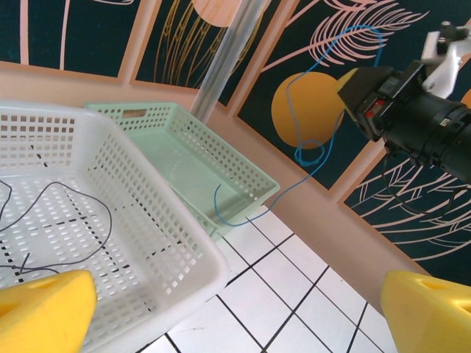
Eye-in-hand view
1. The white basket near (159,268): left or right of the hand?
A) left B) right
A
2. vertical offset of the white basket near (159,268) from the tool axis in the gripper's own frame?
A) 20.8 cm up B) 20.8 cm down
B
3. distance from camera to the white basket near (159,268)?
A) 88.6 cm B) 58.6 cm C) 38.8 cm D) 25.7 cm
C
